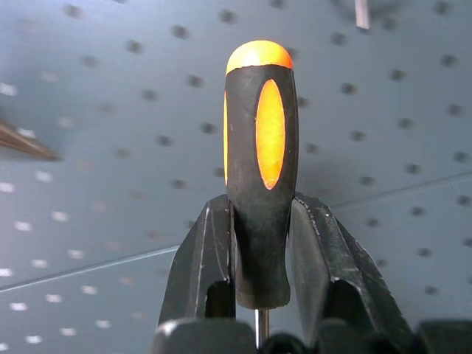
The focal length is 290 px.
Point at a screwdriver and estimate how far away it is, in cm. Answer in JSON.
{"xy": [261, 112], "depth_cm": 8.5}
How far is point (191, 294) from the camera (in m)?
0.06
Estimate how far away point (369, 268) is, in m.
0.07
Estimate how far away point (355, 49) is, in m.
0.13
